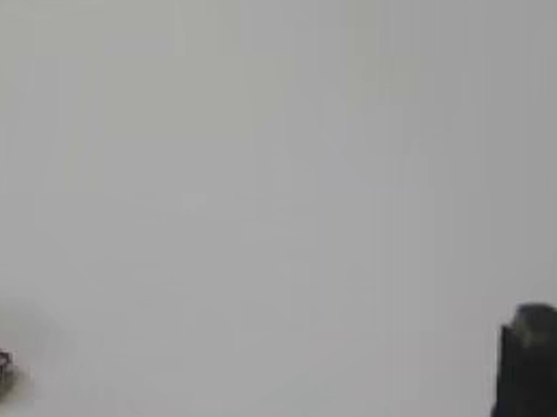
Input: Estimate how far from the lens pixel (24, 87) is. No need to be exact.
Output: 44cm.
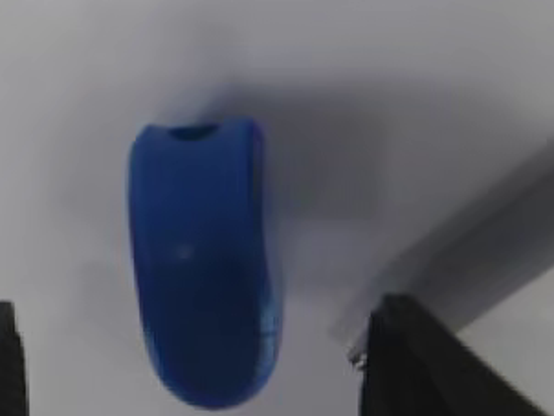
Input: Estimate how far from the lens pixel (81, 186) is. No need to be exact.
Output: 16cm.
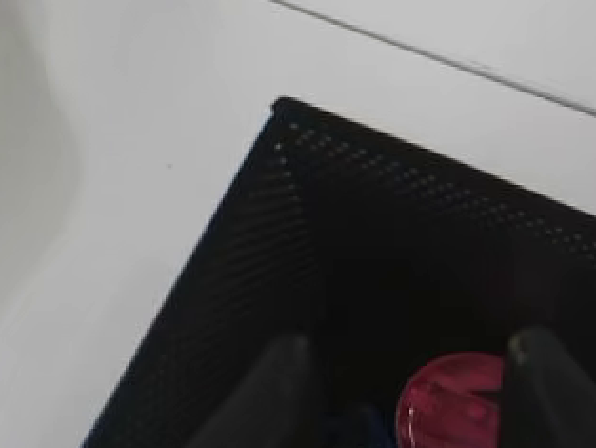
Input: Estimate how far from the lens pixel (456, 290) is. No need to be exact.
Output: 19cm.
